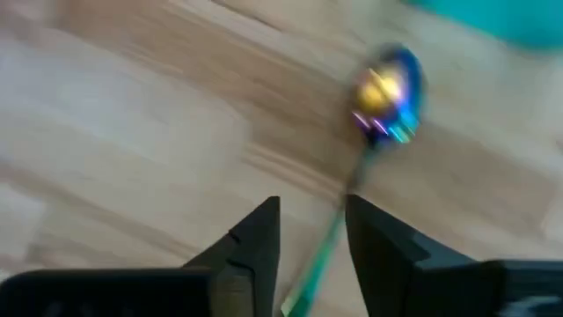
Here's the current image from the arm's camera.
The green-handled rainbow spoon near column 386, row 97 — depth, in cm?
14.8
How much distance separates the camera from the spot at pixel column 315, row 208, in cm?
16.0
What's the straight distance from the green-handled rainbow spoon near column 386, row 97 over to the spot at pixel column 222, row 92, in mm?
87
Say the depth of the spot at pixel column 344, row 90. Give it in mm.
156
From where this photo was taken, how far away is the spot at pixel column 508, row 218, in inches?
6.3
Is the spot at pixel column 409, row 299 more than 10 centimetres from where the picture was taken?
no
